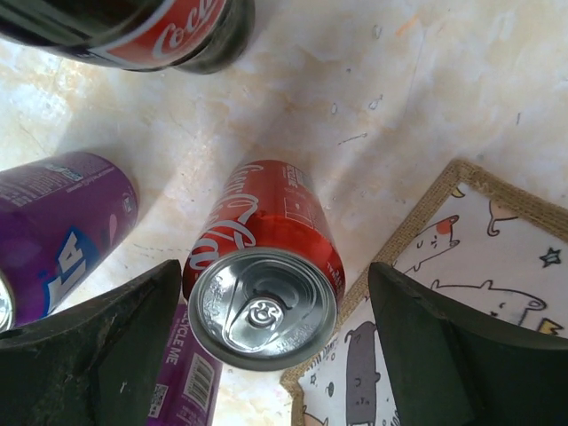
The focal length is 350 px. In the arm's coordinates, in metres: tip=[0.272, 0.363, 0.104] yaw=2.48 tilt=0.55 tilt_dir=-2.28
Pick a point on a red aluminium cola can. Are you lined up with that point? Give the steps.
Red aluminium cola can: pixel (262, 257)
Going straight down, the gripper lands at: (275, 263)
Error right in the picture ≈ -0.005 m
Error up in the picture ≈ 0.015 m
Picture right, in the arm's axes = (cos(yaw), sin(yaw)) = (cos(2.48), sin(2.48)) = (-0.789, 0.614)
Picture up, in the arm's axes = (-sin(yaw), cos(yaw)) = (-0.614, -0.789)
Move = error right * picture right + error up * picture up = -0.005 * (-0.789, 0.614) + 0.015 * (-0.614, -0.789) = (-0.005, -0.015) m
New position = tip + move = (0.272, 0.363) + (-0.005, -0.015) = (0.267, 0.348) m
Distance to move = sqrt((-0.005)^2 + (-0.015)^2) = 0.016 m
Lined up (within 0.02 m)? 0.016 < 0.02, so yes
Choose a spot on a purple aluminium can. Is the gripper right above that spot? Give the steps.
Purple aluminium can: pixel (62, 223)
Going straight down, the gripper lands at: (275, 263)
Error right in the picture ≈ -0.092 m
Error up in the picture ≈ 0.016 m
Picture right, in the arm's axes = (cos(yaw), sin(yaw)) = (cos(2.48), sin(2.48)) = (-0.789, 0.614)
Picture up, in the arm's axes = (-sin(yaw), cos(yaw)) = (-0.614, -0.789)
Move = error right * picture right + error up * picture up = -0.092 * (-0.789, 0.614) + 0.016 * (-0.614, -0.789) = (0.063, -0.069) m
New position = tip + move = (0.272, 0.363) + (0.063, -0.069) = (0.335, 0.294) m
Distance to move = sqrt(0.063^2 + (-0.069)^2) = 0.093 m
Lined up (within 0.02 m)? 0.093 >= 0.02, so no
